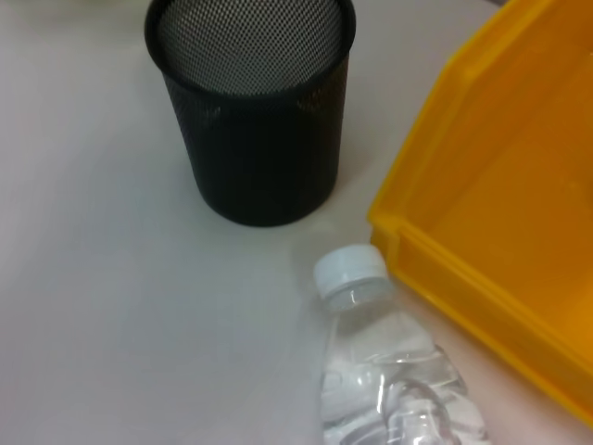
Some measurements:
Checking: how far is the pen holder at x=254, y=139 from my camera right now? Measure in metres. Its depth is about 0.227 metres.
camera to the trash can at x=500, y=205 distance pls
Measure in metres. Approximately 0.296 metres.
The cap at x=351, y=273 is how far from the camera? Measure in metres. Roughly 0.234 metres from the viewpoint.
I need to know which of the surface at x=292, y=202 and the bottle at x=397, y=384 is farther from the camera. That's the surface at x=292, y=202.
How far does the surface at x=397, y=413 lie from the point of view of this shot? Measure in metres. Around 0.227 metres.
